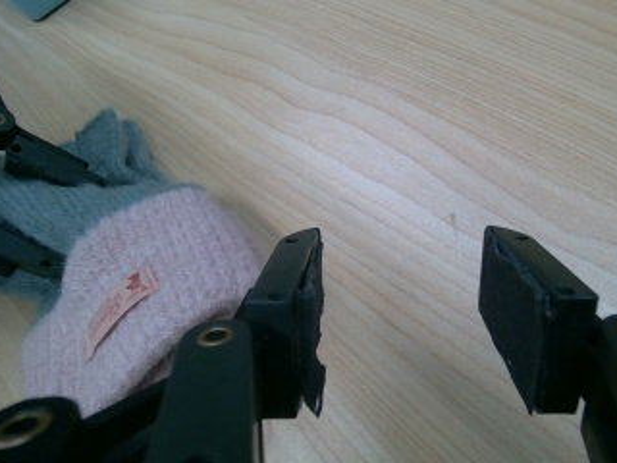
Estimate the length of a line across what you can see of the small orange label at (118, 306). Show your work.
True size: about 2.6 cm
Edge pixels: (87, 339), (151, 273)
Size in pixels = sqrt((151 - 87)^2 + (339 - 273)^2) = 92 px
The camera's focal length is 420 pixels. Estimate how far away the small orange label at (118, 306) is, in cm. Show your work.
Depth = focal length * true size / size in pixels = 420 * 2.6 / 92 = 11.9 cm
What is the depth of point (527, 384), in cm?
7.9
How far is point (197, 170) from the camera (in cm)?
19.2
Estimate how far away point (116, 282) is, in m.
0.13
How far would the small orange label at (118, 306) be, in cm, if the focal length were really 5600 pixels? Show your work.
Depth = focal length * true size / size in pixels = 5600 * 2.6 / 92 = 158.3 cm
